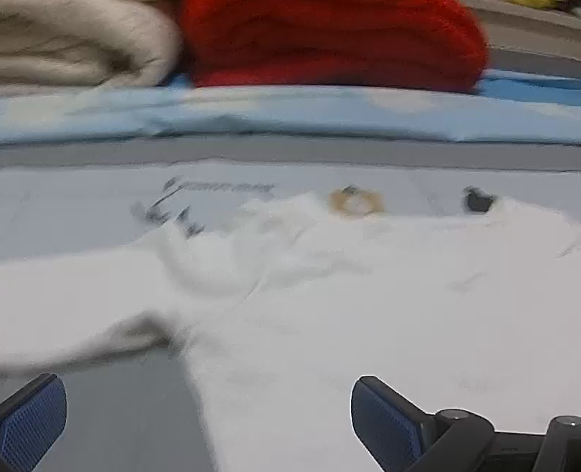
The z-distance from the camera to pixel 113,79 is 80.3 centimetres.
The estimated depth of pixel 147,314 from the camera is 39.7 centimetres.
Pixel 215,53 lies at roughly 85.4 centimetres from the camera.
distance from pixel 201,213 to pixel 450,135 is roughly 43.2 centimetres
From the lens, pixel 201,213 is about 53.6 centimetres away.
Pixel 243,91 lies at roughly 80.9 centimetres from the camera.
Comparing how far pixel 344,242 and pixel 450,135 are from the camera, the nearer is pixel 344,242.
